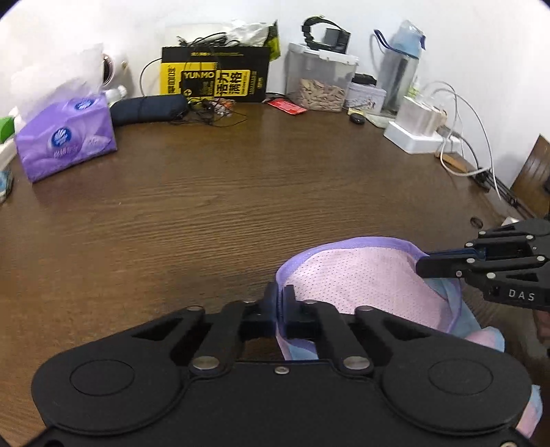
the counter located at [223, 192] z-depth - 23.6 centimeters
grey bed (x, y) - Grey bed not visible
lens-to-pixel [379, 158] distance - 34.4 centimeters
